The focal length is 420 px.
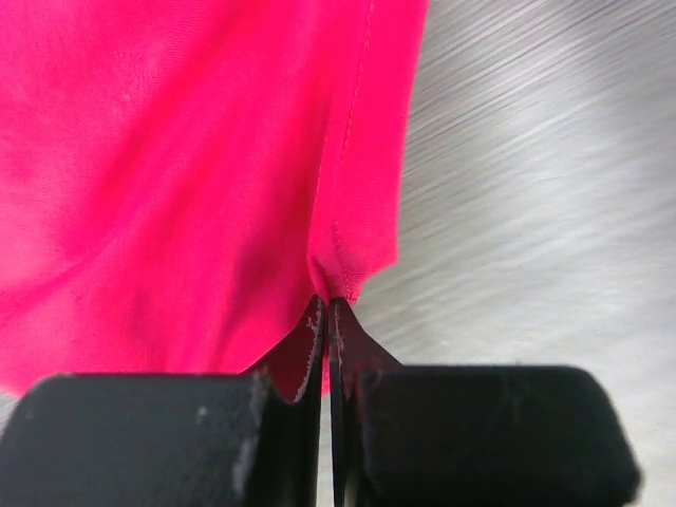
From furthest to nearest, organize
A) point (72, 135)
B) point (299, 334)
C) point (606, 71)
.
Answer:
point (72, 135) → point (606, 71) → point (299, 334)

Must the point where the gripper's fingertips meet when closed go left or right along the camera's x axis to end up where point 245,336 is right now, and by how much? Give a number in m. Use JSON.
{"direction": "left", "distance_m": 0.037}

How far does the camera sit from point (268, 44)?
15.2 cm

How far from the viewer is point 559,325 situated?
16.3cm

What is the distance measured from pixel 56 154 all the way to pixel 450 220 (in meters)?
0.159

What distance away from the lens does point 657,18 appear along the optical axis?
0.446ft

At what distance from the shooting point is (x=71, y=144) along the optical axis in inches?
6.43

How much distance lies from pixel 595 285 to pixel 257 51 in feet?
0.511

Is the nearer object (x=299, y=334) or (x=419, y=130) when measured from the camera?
(x=299, y=334)

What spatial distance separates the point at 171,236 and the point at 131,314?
0.040m

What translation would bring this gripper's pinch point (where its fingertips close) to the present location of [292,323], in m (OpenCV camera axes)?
(-0.017, 0.011, 0.028)

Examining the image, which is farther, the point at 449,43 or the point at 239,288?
the point at 239,288

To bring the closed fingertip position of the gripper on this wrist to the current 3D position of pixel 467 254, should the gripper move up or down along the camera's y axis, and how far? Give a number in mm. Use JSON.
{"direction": "up", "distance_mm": 19}

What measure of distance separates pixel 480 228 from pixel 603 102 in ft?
0.196

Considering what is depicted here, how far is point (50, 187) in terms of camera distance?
16.8 centimetres

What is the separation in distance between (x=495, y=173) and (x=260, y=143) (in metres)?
0.090

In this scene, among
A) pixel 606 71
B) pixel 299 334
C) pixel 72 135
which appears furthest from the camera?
pixel 72 135

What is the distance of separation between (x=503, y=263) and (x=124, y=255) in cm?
15.4

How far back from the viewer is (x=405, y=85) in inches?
5.93

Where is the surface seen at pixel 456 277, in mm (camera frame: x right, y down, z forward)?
(47, 8, 164)

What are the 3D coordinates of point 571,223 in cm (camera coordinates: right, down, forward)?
(8.7, -1.2, 15.4)

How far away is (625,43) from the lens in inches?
5.45

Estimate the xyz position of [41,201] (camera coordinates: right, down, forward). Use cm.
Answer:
(-12.3, -2.3, 17.0)

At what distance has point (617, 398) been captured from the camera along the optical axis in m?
0.167

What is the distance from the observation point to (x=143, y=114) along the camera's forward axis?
0.160m

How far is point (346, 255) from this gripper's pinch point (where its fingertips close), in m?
0.024

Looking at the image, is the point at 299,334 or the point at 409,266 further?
the point at 409,266
